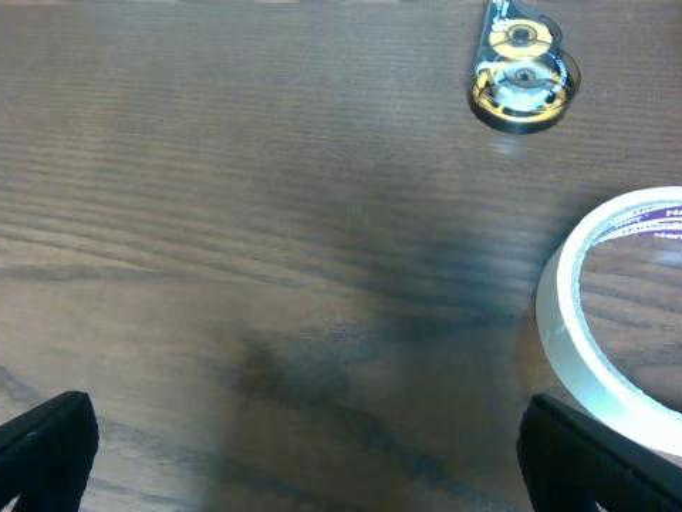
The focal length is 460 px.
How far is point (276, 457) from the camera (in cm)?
16.7
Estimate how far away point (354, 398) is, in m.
0.17
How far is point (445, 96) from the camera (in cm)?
22.9
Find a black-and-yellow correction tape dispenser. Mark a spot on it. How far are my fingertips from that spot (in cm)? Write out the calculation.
Where the fingertips would meet: at (299, 420), depth ≈ 9.5 cm
Black-and-yellow correction tape dispenser: at (529, 76), depth ≈ 21.2 cm
Forward = object depth - fingertip depth = 21.2 - 9.5 = 11.7 cm
Right of the fingertips ≈ 10.5 cm
Down from the fingertips ≈ -11.7 cm
Total distance = √(forward² + right² + down²) = √(11.7² + 10.5² + (-11.7)²) = 19.6 cm
